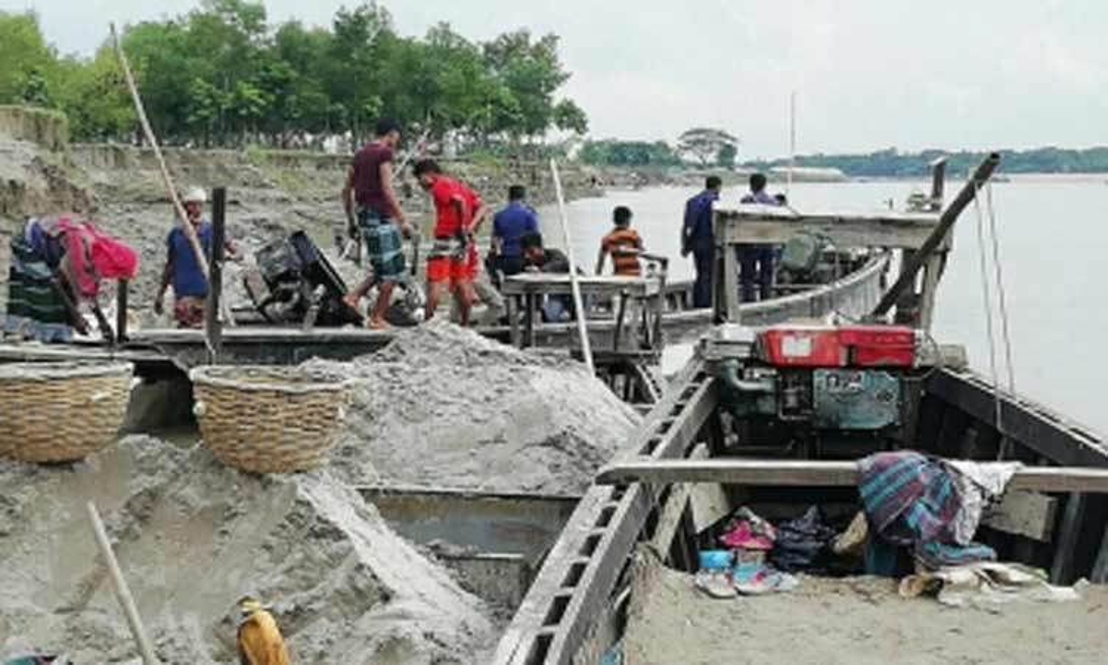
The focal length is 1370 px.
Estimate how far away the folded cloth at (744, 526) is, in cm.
613.3
